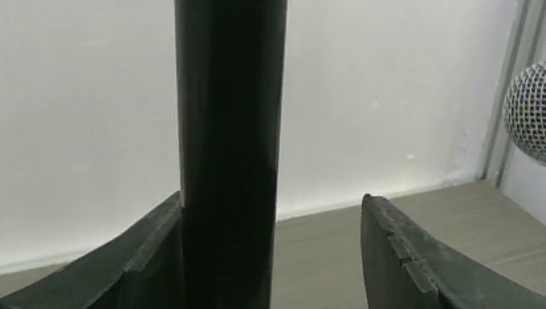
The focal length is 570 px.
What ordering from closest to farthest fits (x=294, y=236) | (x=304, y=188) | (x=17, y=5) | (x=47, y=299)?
(x=47, y=299)
(x=17, y=5)
(x=294, y=236)
(x=304, y=188)

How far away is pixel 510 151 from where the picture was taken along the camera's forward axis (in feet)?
2.479

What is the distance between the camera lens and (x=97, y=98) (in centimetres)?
55.0

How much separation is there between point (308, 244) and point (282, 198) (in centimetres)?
8.0

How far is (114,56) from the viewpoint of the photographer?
538 millimetres

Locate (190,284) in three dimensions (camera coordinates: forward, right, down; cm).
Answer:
(11.7, -1.7, 2.6)

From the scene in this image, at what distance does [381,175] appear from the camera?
72.8cm

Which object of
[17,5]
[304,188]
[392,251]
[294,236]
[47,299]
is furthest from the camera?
[304,188]

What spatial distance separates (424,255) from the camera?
97 mm

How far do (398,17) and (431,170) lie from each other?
227 mm

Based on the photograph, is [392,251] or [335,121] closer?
[392,251]

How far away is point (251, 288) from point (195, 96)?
0.134 ft

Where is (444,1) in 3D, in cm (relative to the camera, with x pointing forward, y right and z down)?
(64.6, 19.7, -17.5)

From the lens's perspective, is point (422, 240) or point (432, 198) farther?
point (432, 198)

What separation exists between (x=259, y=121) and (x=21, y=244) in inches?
22.03

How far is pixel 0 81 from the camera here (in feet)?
1.679

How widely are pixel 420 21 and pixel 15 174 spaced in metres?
0.458

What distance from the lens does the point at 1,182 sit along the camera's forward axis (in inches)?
21.80

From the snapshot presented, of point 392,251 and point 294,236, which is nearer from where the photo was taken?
point 392,251

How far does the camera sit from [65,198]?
23.03 inches

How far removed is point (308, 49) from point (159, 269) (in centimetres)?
52.5

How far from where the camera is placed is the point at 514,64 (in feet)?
2.318

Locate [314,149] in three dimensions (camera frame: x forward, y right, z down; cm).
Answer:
(67.1, 5.0, -0.6)
